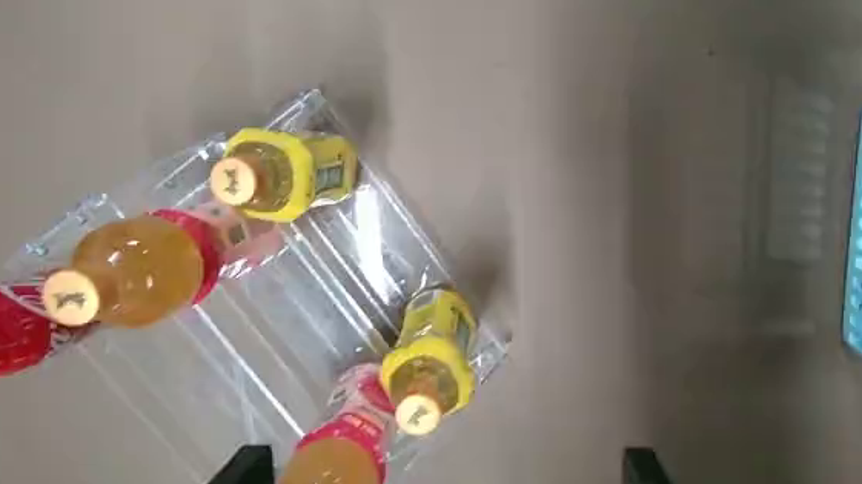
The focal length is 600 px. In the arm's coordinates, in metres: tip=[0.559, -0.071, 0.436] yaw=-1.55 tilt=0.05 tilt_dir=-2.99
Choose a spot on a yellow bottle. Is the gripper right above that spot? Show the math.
Yellow bottle: pixel (271, 174)
Spot straight below the gripper: (479, 235)
Gap right in the image ≈ -0.128 m
Gap up in the image ≈ 0.068 m
Image right, in the arm's axes = (cos(yaw), sin(yaw)) = (cos(-1.55), sin(-1.55)) = (0.021, -1.000)
Image up, in the arm's axes = (-sin(yaw), cos(yaw)) = (1.000, 0.021)
Move = gap right × image right + gap up × image up = -0.128 × (0.021, -1.000) + 0.068 × (1.000, 0.021) = (0.065, 0.129) m
Target = tip + move = (0.559, -0.071) + (0.065, 0.129) = (0.624, 0.058) m
Distance to move = √(0.065² + 0.129²) = 0.144 m
Lined up (within 0.02 m)? 0.144 ≥ 0.02, so no
